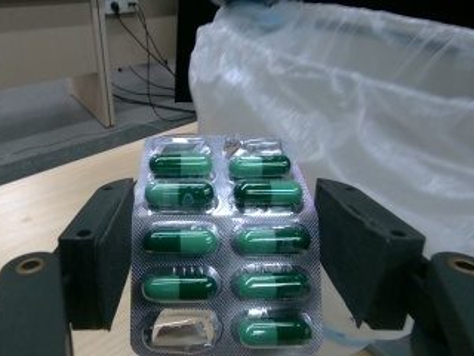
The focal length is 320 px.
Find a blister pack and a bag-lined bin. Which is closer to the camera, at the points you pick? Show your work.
Blister pack: at (225, 245), depth ~ 8.9 cm
Bag-lined bin: at (365, 111), depth ~ 14.4 cm
Depths: 8.9 < 14.4
Closer: blister pack
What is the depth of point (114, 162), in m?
0.488
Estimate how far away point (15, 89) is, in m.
2.068
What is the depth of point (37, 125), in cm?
174.9
